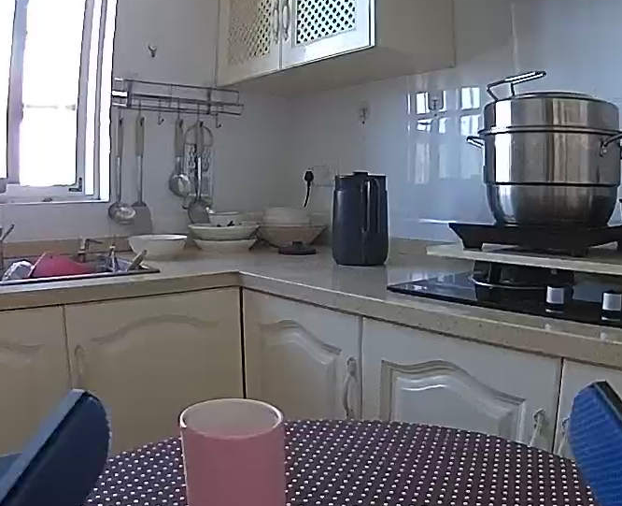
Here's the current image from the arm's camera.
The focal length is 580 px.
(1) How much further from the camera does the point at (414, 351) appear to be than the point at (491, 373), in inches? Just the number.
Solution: 5.1
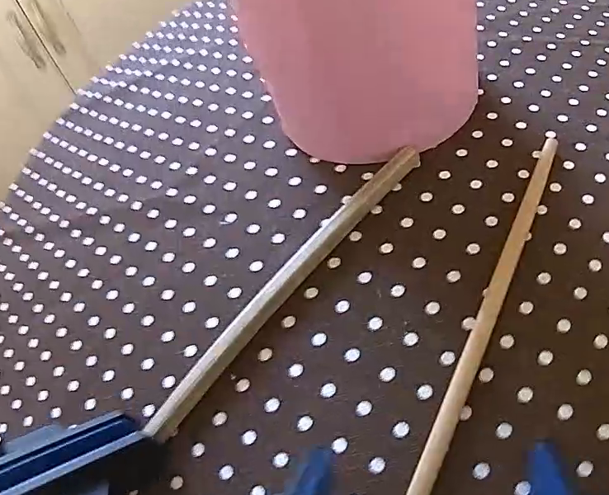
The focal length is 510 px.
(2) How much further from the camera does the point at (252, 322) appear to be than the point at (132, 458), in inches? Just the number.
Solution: 0.8
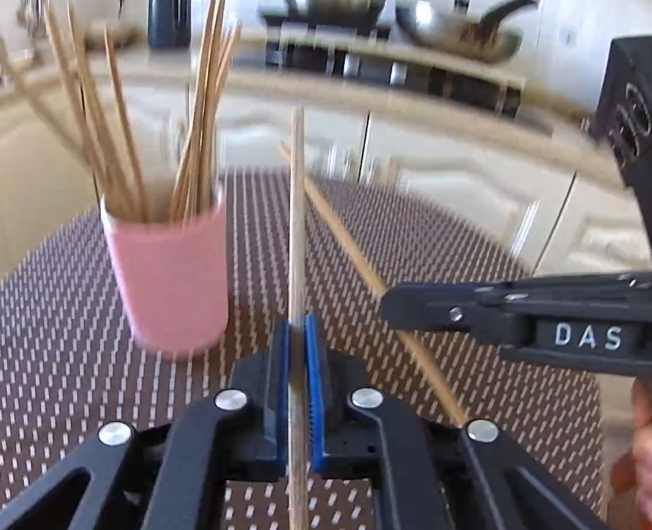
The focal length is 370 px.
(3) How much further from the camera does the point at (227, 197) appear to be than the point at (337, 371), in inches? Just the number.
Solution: 13.0
